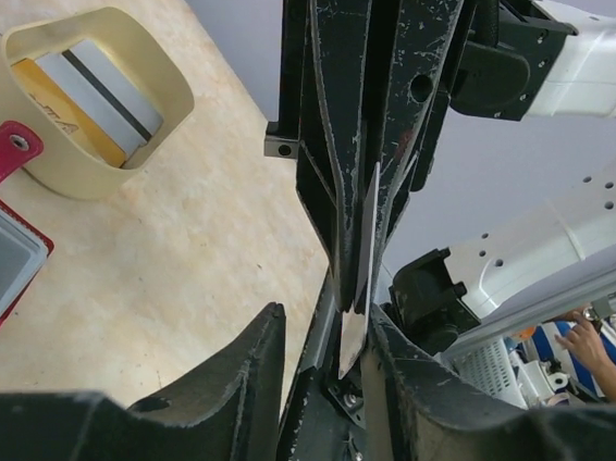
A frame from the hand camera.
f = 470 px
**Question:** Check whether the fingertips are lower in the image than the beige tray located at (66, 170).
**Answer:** yes

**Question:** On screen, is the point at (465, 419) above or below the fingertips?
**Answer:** below

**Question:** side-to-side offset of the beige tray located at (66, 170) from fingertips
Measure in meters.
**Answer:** left 0.147 metres

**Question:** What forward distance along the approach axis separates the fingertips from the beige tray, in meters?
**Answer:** 0.128 metres

